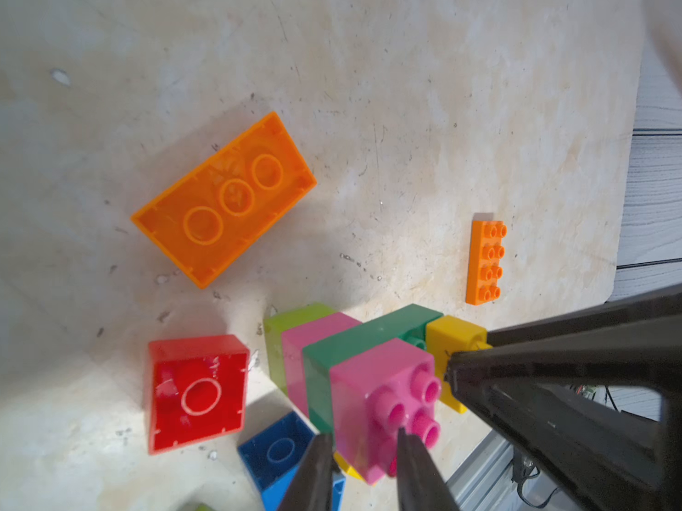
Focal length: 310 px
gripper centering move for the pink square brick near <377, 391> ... Right: 0.6cm, then up: 1.9cm
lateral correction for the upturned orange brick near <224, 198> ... Left
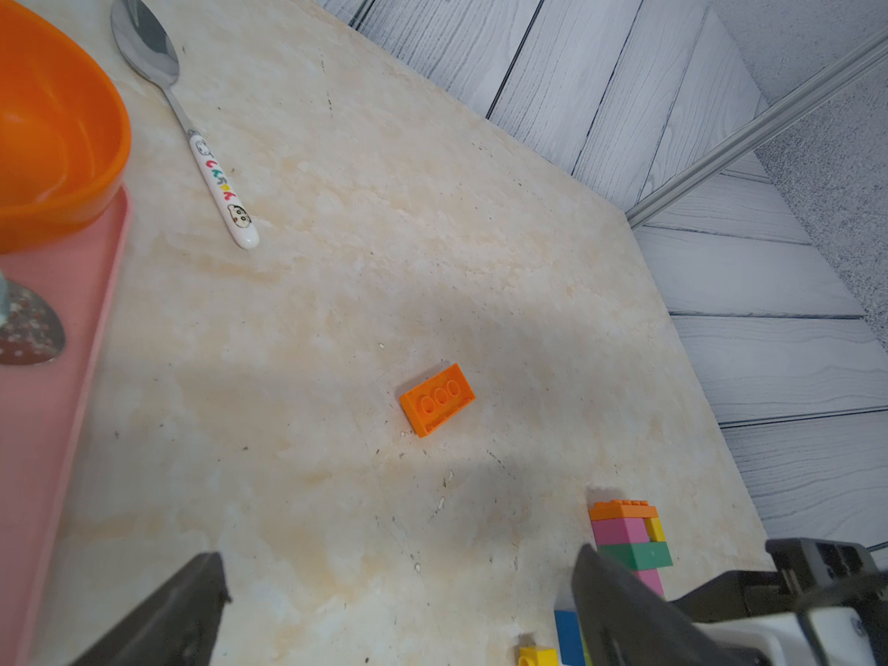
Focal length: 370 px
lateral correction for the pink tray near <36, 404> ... Left
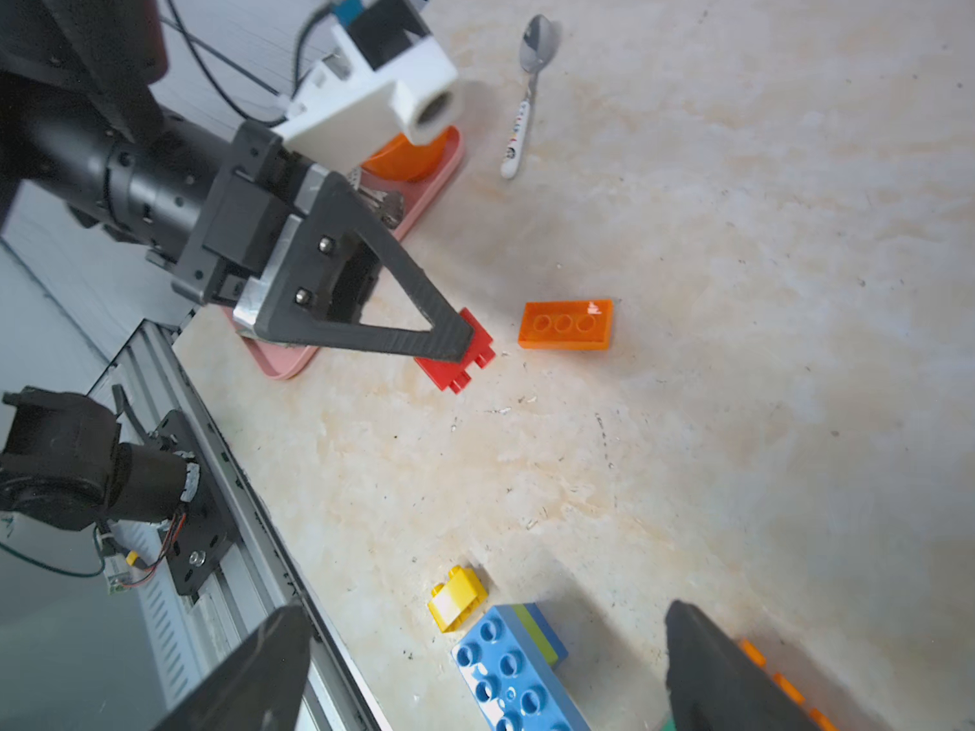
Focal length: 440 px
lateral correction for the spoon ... Right
